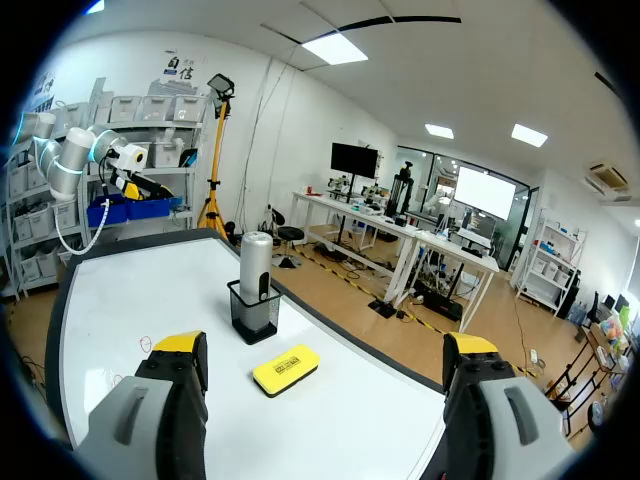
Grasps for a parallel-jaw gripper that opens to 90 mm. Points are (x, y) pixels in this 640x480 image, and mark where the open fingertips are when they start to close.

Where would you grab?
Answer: [[268, 359], [312, 383]]

